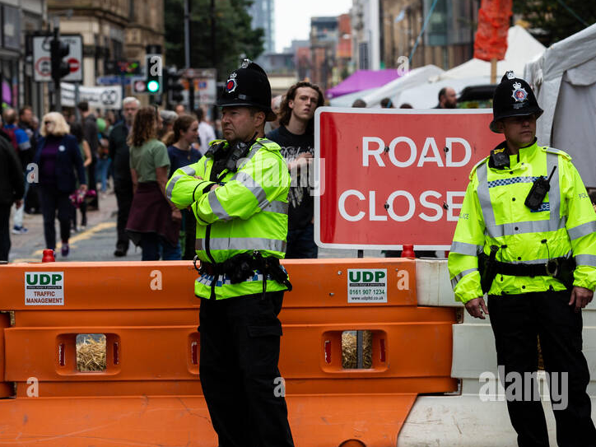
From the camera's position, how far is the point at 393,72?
50.5 m

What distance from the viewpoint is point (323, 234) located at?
9.25 metres

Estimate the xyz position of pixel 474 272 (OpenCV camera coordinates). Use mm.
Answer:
(876, 241, 7294)

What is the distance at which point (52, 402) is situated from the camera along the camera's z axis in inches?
314

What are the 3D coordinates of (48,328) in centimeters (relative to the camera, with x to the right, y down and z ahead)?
(-136, 57, 800)

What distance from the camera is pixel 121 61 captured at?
200ft

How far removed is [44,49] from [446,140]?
18.2 meters

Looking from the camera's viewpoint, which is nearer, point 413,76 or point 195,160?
point 195,160

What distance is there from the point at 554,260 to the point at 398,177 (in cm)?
217

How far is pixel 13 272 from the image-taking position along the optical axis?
8.01 m

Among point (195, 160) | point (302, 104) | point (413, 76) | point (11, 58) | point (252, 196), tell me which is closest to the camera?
point (252, 196)

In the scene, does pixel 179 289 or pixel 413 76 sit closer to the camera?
pixel 179 289

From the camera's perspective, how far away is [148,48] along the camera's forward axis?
5202 cm

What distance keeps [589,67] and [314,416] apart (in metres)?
7.12

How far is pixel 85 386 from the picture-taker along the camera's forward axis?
8041 mm

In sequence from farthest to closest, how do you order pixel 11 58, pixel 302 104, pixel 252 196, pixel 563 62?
pixel 11 58
pixel 563 62
pixel 302 104
pixel 252 196

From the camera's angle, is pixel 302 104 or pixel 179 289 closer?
pixel 179 289

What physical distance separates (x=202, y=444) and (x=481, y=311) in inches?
67.6

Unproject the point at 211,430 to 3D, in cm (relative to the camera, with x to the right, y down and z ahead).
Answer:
(-46, 111, 789)

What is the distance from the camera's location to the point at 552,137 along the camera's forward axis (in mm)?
14000

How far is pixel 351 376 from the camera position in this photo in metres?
8.07

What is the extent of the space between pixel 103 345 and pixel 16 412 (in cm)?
143

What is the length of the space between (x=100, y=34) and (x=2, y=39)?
2366 centimetres
